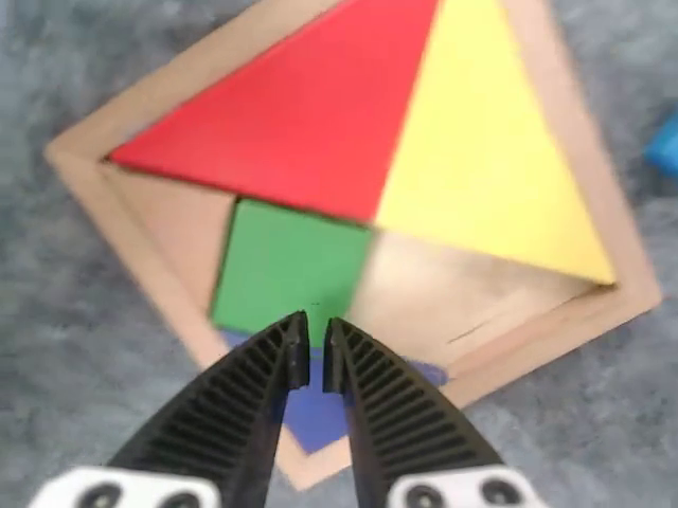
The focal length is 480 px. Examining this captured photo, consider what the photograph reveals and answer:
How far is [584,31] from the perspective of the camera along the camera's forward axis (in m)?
0.124

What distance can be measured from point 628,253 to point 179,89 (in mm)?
126

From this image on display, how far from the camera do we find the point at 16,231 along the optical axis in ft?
0.435

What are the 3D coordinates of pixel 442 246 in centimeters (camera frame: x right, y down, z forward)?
(2.6, -0.2, 13.4)

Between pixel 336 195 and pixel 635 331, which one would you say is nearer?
pixel 336 195

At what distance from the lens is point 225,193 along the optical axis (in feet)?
0.408

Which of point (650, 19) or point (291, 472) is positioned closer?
point (650, 19)

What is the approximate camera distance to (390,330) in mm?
140

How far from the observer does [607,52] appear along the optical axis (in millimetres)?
126

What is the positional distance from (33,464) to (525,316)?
16.0 centimetres

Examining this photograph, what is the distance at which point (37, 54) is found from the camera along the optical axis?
0.121m

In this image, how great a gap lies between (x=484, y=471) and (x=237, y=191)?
0.281 feet

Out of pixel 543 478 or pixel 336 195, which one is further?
pixel 543 478

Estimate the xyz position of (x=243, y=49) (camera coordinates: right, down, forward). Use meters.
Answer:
(-0.026, -0.051, 0.118)

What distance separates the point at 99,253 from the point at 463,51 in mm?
111

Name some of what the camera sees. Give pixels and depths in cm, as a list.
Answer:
- yellow triangle [477,159]: 12.3 cm
- tray floor [455,295]: 13.7 cm
- red triangle [307,115]: 11.9 cm
- green square [285,266]: 12.8 cm

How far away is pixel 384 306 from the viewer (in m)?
0.138

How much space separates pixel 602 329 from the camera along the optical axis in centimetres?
13.6
